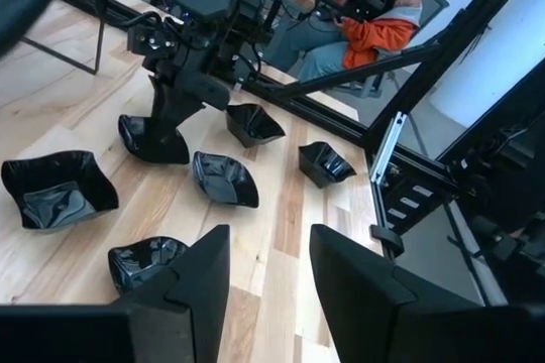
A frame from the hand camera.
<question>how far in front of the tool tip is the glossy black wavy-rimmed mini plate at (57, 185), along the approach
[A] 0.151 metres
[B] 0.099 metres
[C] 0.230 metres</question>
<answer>[C] 0.230 metres</answer>
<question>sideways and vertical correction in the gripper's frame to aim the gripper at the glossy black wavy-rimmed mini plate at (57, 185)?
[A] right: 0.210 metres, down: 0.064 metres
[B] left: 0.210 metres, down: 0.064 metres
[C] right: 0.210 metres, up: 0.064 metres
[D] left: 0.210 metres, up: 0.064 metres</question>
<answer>[B] left: 0.210 metres, down: 0.064 metres</answer>
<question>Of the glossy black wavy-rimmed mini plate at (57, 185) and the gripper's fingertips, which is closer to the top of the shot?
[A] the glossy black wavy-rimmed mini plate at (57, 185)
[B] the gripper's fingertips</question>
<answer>[A] the glossy black wavy-rimmed mini plate at (57, 185)</answer>
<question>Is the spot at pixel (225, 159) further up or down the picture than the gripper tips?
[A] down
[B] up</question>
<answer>[B] up</answer>
